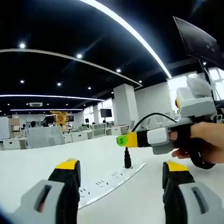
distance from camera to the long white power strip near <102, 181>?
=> 0.172 meters
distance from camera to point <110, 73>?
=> 3.815 meters
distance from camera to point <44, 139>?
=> 0.935 meters
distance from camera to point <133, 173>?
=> 0.190 meters
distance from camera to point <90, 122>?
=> 6.147 meters
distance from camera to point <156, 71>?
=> 3.740 meters
